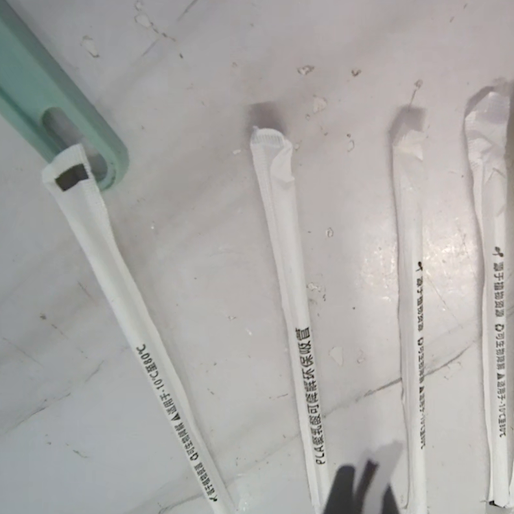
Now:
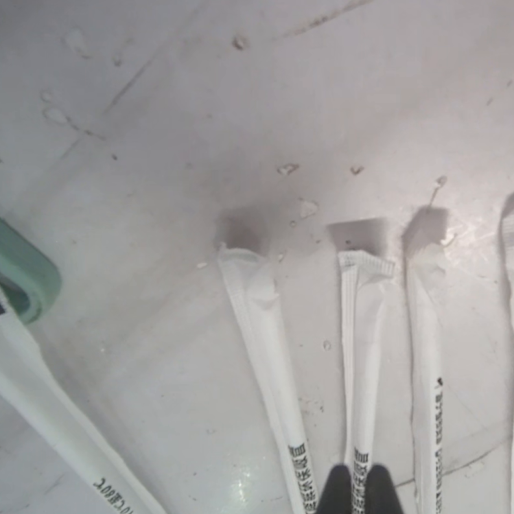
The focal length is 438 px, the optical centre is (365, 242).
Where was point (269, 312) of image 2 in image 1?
[286, 193]
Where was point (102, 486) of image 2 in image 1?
[142, 352]
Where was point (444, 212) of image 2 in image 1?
[421, 111]
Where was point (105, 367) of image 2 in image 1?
[153, 246]
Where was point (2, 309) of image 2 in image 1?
[86, 175]
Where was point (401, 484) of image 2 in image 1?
[390, 384]
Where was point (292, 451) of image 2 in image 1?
[299, 334]
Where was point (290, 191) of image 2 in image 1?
[307, 88]
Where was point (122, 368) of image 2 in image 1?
[166, 248]
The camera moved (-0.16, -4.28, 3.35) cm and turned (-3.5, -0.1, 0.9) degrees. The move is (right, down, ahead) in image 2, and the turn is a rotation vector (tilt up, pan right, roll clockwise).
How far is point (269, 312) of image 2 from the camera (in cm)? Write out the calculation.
In image 1: (286, 193)
Lens distortion: small
Corrected for the turn = (286, 193) rotated by (3.5, 0.1, -0.9) degrees = (285, 167)
Disparity in y = 167 - 312 = -145 px
Pixels from centre = 167 - 242 = -75 px
Depth = (focal length · move down - pixels from centre · move ahead) / disparity = (438 · (-4.28) - (-75) · 3.35) / (-145) = (-1874.64 - (-251.25)) / (-145) = -1623.39 / (-145) = 11.2 cm
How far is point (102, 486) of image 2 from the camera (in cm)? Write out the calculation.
In image 1: (142, 352)
Lens distortion: small, but non-square pixels can throw off triangulation
Depth ≈ 15.1 cm
